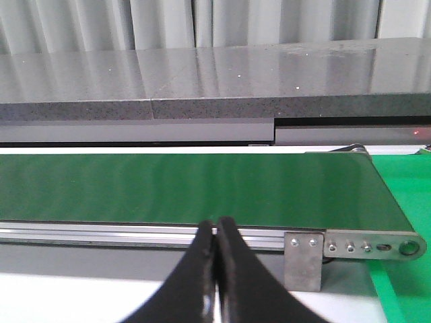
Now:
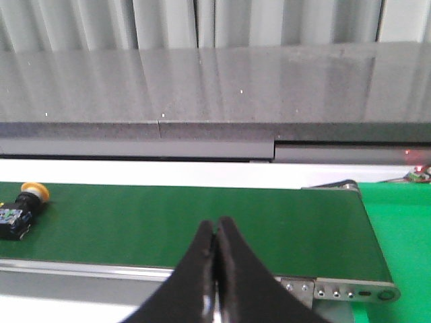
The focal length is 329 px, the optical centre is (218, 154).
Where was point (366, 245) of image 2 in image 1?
[380, 200]
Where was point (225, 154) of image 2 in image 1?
[223, 136]
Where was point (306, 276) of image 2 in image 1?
[313, 229]
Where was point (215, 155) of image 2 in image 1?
[211, 138]
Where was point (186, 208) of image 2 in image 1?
[178, 173]
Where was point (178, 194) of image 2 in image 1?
[170, 161]
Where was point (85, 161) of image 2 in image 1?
[74, 147]
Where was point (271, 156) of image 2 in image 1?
[271, 138]
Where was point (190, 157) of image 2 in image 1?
[186, 140]
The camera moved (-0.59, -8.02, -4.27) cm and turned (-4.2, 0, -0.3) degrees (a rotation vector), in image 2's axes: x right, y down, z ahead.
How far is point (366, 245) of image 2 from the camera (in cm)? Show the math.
In image 1: (380, 200)
Lens distortion: small
Without the rotation = (380, 200) rotated by (4.2, 0, 0.3) degrees = (379, 176)
Parallax in y = 176 - 245 = -69 px
Pixels from centre = 176 - 154 = 22 px
Depth = (focal length · move down - pixels from centre · move ahead) / parallax = (329 · (-8.02) - 22 · (-4.27)) / (-69) = (-2638.58 - (-93.94)) / (-69) = -2544.64 / (-69) = 36.9 cm
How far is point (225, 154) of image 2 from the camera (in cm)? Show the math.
In image 1: (223, 136)
Lens distortion: small
Without the rotation = (223, 136) rotated by (4.2, 0, 0.3) degrees = (223, 112)
Parallax in y = 112 - 154 = -42 px
Pixels from centre = 112 - 154 = -42 px
Depth = (focal length · move down - pixels from centre · move ahead) / parallax = (329 · (-8.02) - (-42) · (-4.27)) / (-42) = (-2638.58 - 179.34) / (-42) = -2817.92 / (-42) = 67.1 cm
